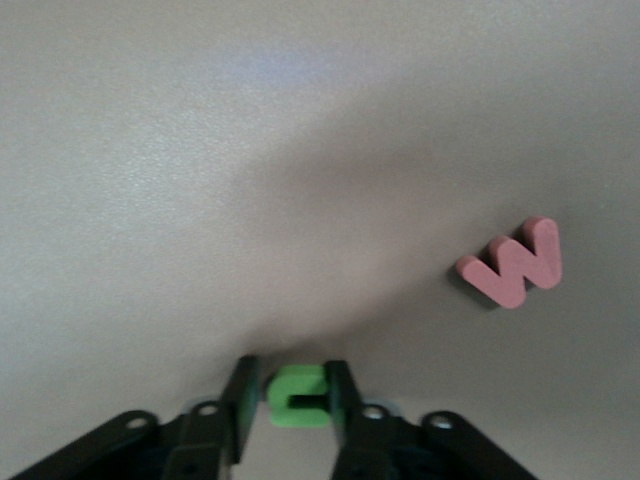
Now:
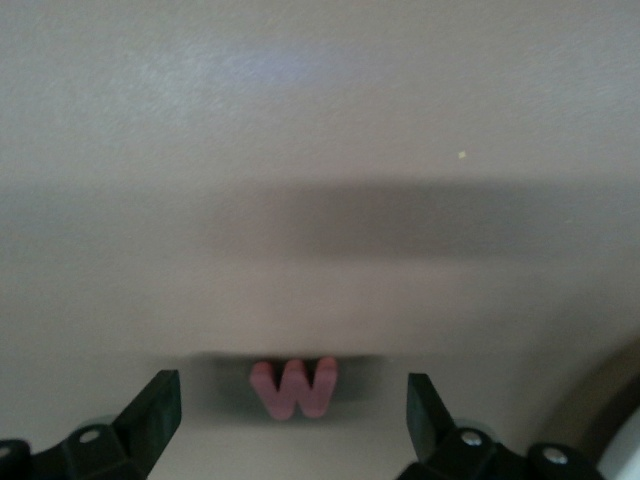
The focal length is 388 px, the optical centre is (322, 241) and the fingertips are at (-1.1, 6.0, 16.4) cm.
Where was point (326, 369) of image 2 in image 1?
[538, 222]
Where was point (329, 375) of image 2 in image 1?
[546, 227]
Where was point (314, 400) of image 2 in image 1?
[543, 266]
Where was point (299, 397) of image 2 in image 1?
[525, 270]
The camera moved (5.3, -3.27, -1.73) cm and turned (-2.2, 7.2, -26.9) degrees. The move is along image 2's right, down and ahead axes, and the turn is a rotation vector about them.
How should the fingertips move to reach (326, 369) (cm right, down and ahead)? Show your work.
Match in image 1: (538, 222)
Lens distortion: small
Corrected for the turn = (538, 222) rotated by (2.2, -7.2, 26.9) degrees = (469, 292)
Shift in x = 469 − 326 = 143 px
Pixels from centre = 469 − 322 = 147 px
Depth = (focal length × move right − pixels from centre × move ahead) ÷ shift = (388 × 5.3 − 147 × (-1.73)) ÷ 143 = (2056.4 − (-254.31)) ÷ 143 = 2310.71 ÷ 143 = 16.2 cm
Right of the camera = (x − centre x) × depth ÷ focal length = (326 − 322) × 16.2 ÷ 388 = 0.2 cm
Down from the camera = (y − centre y) × depth ÷ focal length = (369 − 241) × 16.2 ÷ 388 = 5.3 cm
Offset = (right, down, depth) − fingertips = (0.2, 5.3, 16.2) − (-1.1, 6.0, 16.4) = (1.3, -0.7, -0.2) cm
If I closed now, would that point be between the fingertips? yes
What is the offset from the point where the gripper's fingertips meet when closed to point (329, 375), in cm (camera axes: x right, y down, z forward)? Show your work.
Match in image 1: (546, 227)
Lens distortion: small
Corrected for the turn = (546, 227) rotated by (2.2, -7.2, 26.9) degrees = (473, 300)
Shift in x = 473 − 329 = 144 px
Pixels from centre = 473 − 322 = 151 px
Depth = (focal length × move right − pixels from centre × move ahead) ÷ shift = (388 × 5.3 − 151 × (-1.73)) ÷ 144 = (2056.4 − (-261.23)) ÷ 144 = 2317.63 ÷ 144 = 16.1 cm
Right of the camera = (x − centre x) × depth ÷ focal length = (329 − 322) × 16.1 ÷ 388 = 0.3 cm
Down from the camera = (y − centre y) × depth ÷ focal length = (375 − 241) × 16.1 ÷ 388 = 5.6 cm
Offset = (right, down, depth) − fingertips = (0.3, 5.6, 16.1) − (-1.1, 6.0, 16.4) = (1.4, -0.4, -0.3) cm
If I closed now, would that point be between the fingertips? yes
